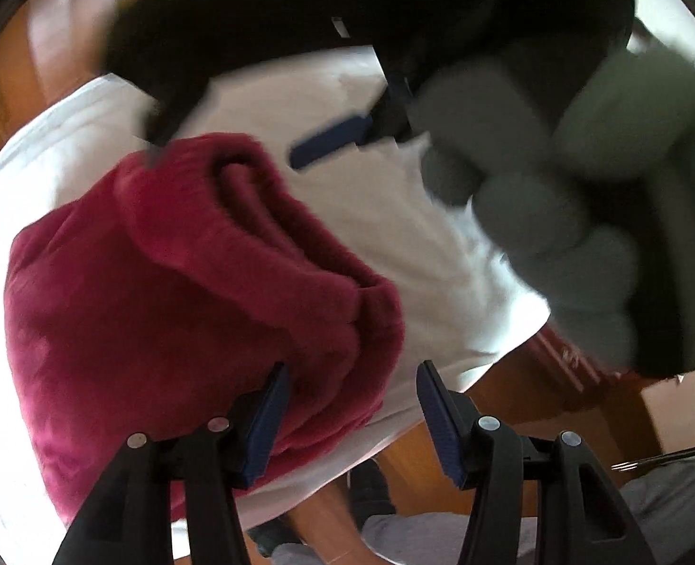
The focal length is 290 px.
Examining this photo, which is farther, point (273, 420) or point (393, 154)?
point (393, 154)

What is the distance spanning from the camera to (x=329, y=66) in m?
0.45

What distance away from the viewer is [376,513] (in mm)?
517

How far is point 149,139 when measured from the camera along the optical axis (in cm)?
7.0

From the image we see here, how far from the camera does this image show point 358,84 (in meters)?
0.42

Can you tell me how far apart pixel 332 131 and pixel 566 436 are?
0.535 ft

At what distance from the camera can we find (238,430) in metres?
0.07

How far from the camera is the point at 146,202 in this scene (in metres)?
0.12

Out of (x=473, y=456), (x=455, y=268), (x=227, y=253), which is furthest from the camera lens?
(x=455, y=268)

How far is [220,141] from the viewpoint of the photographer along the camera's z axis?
0.14 meters

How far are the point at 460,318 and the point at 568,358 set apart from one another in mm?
798

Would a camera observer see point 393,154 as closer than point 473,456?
No

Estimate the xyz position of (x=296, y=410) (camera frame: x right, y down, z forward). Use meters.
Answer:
(-0.022, 0.055, 0.118)

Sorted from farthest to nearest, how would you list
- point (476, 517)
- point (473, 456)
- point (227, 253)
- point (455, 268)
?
point (455, 268), point (227, 253), point (473, 456), point (476, 517)

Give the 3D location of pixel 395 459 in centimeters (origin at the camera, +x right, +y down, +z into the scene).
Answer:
(13.4, 49.6, 70.7)

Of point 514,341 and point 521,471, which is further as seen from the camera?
point 514,341

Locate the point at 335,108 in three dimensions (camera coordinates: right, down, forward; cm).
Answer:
(-1.8, -24.8, 36.4)

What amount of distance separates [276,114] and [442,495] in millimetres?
976

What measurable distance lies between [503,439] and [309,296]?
8.3 centimetres

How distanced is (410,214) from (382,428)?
0.20 m

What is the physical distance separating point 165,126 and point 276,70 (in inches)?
18.96

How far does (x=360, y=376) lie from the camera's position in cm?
12.5

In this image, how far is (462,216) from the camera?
0.988 feet
